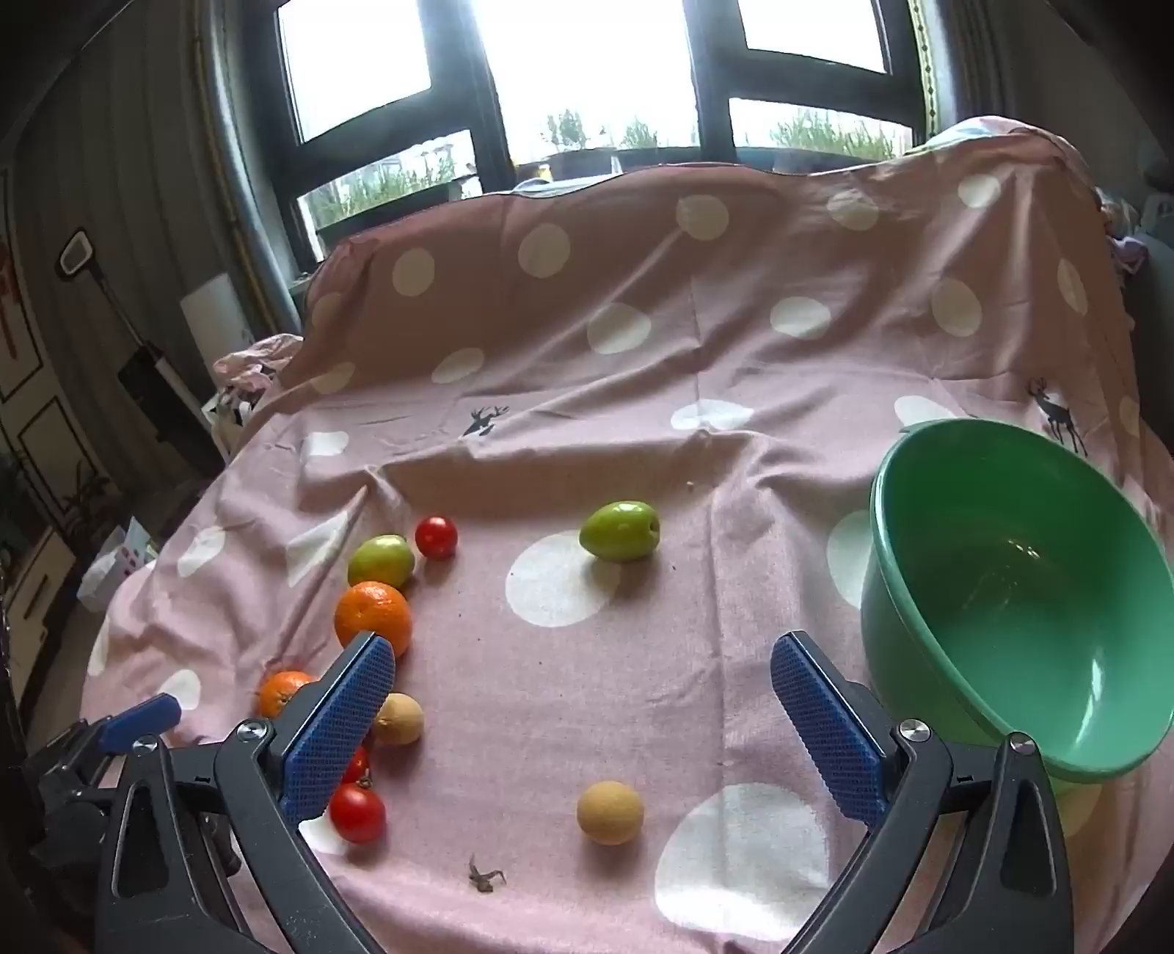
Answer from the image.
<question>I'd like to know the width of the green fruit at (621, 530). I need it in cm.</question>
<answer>4.6 centimetres</answer>
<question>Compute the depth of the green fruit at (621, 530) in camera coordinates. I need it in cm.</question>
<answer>24.7 centimetres</answer>
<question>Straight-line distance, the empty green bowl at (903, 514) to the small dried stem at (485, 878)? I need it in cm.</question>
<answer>26.6 centimetres</answer>
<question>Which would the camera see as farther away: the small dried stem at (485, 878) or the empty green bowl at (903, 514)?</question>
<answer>the empty green bowl</answer>
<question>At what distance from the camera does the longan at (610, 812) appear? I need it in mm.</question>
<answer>139 millimetres</answer>
